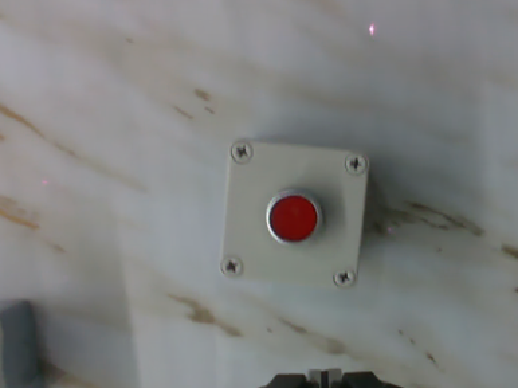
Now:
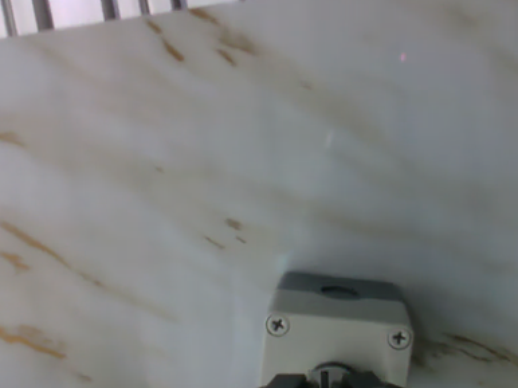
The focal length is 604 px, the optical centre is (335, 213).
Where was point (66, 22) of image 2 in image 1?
out of view
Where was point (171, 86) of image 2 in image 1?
out of view
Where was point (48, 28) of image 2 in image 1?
out of view
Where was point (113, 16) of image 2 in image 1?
out of view
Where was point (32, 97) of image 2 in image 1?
out of view
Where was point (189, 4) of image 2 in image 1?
out of view
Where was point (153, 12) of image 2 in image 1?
out of view
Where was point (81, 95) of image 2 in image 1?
out of view
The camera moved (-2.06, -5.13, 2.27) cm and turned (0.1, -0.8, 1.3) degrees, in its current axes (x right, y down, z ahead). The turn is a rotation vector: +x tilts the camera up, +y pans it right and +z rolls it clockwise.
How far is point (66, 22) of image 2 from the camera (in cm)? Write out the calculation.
Match in image 1: out of view, so can't triangulate
Depth ≈ 35.8 cm
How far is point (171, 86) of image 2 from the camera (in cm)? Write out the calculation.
Match in image 1: out of view, so can't triangulate
Depth ≈ 36.1 cm
